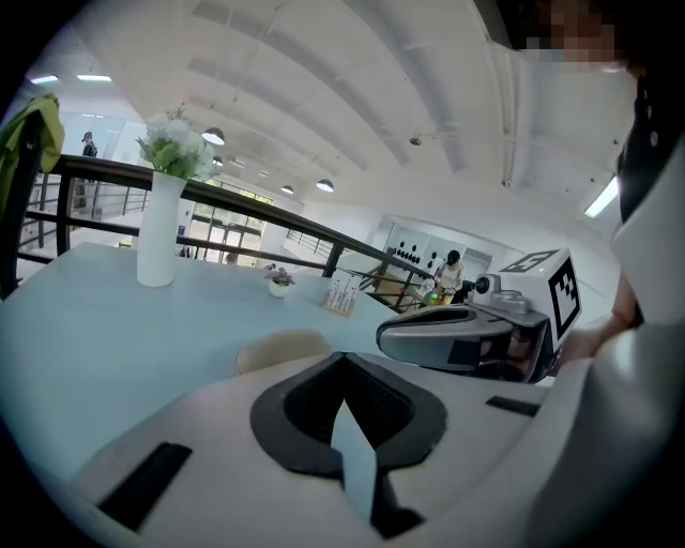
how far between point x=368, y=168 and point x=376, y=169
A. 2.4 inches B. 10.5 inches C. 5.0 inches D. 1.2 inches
B
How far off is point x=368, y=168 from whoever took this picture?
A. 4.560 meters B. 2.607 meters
A
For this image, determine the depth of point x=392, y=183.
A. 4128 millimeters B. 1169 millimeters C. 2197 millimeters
A
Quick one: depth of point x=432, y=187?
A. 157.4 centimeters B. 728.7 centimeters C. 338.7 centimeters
C
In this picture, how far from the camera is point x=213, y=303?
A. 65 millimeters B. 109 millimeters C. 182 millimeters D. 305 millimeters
D
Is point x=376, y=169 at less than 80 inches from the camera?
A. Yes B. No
B
